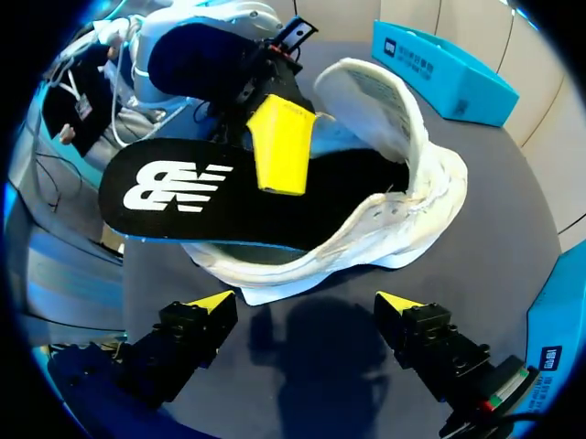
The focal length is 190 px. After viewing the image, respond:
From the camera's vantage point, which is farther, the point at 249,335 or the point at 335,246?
the point at 249,335

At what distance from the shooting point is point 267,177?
0.08 metres

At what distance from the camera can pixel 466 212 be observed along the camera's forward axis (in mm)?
201

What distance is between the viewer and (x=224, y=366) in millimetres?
156

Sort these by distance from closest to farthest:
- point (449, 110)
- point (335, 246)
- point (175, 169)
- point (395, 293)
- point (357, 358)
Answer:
point (175, 169)
point (335, 246)
point (357, 358)
point (395, 293)
point (449, 110)

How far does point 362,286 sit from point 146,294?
282 millimetres

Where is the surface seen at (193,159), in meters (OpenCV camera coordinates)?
(-0.046, -0.027, 0.066)

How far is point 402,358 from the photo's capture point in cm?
6.4

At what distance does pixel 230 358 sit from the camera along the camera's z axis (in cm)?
16.0

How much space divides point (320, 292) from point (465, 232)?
0.675ft

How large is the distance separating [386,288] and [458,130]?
0.35 meters

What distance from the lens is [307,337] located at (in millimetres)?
167

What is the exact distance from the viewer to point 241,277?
0.355ft

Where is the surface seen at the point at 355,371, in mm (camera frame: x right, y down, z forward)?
(50, 148, 148)

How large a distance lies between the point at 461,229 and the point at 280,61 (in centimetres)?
26.7

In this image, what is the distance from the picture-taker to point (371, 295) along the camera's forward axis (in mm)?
178

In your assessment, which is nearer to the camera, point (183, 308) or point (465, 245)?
point (183, 308)
